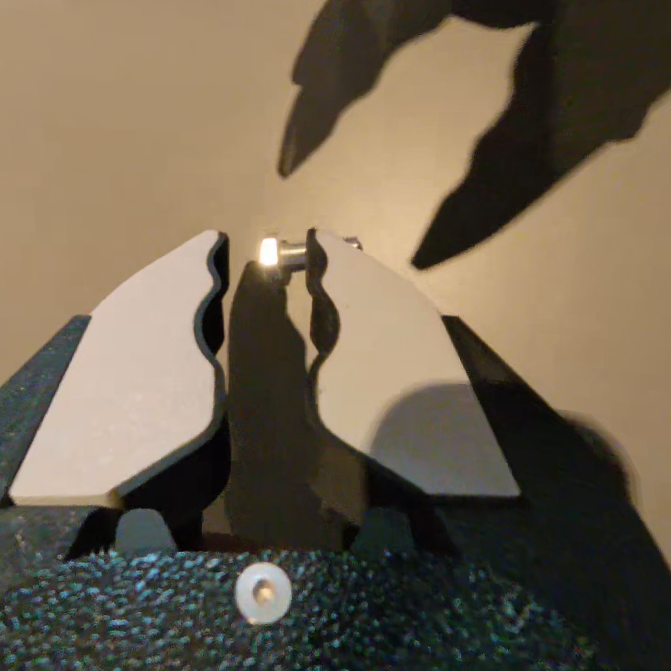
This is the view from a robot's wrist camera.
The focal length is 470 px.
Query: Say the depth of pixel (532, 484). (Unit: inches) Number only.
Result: 2.9
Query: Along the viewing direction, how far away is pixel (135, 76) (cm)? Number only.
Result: 17.0
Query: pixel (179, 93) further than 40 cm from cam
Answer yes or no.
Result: no
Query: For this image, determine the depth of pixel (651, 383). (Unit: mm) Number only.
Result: 136
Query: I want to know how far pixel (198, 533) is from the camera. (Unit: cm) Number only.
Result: 15.9
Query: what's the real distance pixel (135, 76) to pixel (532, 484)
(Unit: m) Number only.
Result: 0.192
